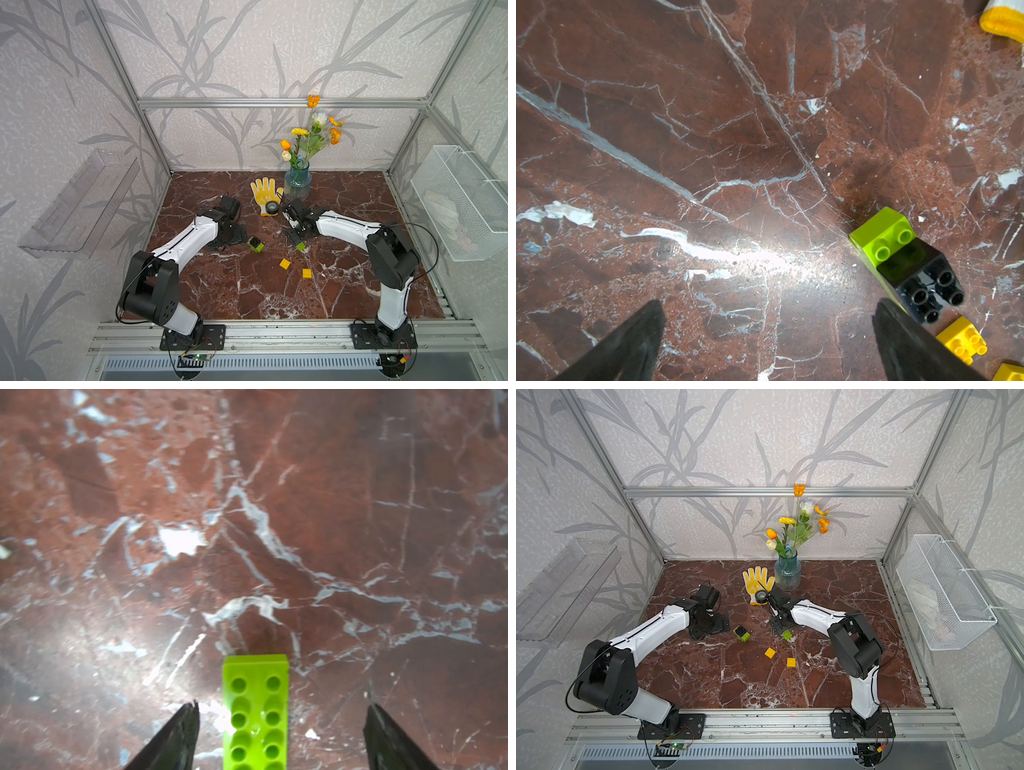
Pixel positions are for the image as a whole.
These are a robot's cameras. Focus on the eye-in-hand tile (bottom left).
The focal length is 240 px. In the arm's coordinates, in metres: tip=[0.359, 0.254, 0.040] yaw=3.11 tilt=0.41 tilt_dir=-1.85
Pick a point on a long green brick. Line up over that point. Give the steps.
Long green brick: pixel (256, 732)
Where the gripper would land: (277, 688)
Error right in the image ≈ -0.009 m
Error up in the image ≈ -0.021 m
Image right, in the arm's axes = (cos(yaw), sin(yaw)) = (cos(3.11), sin(3.11)) = (-1.000, 0.032)
Image up, in the arm's axes = (-sin(yaw), cos(yaw)) = (-0.032, -1.000)
Move = error right · image right + error up · image up = -0.009 · (-1.000, 0.032) + (-0.021) · (-0.032, -1.000) = (0.010, 0.021) m
Goal = tip + move = (0.359, 0.254) + (0.010, 0.021) = (0.369, 0.275) m
Distance to move = √(0.010² + 0.021²) = 0.023 m
Lined up to begin with (within 0.02 m)? 0.023 ≥ 0.02, so no
